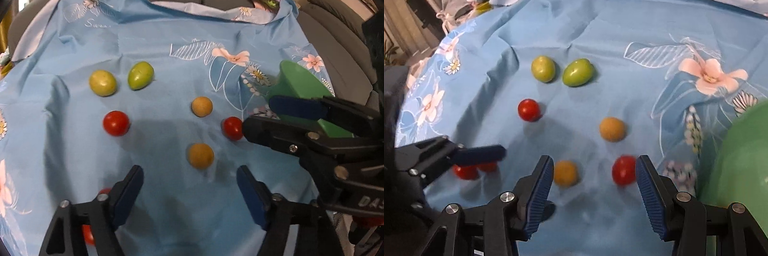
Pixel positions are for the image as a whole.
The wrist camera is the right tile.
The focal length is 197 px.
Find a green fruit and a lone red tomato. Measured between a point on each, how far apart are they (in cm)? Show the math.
Green fruit: at (577, 72), depth ≈ 25.3 cm
Lone red tomato: at (529, 110), depth ≈ 23.1 cm
Gap in the image plane ≈ 7.5 cm
Depth gap = 25.3 - 23.1 = 2.2 cm
Total distance = √(gap in the image plane² + depth gap²) = √(7.5² + 2.2²) = 7.8 cm
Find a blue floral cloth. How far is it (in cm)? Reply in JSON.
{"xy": [627, 24], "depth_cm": 34.5}
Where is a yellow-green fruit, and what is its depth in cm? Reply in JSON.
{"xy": [543, 68], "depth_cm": 26.5}
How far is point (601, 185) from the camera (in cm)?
18.3
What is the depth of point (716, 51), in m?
0.27
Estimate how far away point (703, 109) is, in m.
0.19
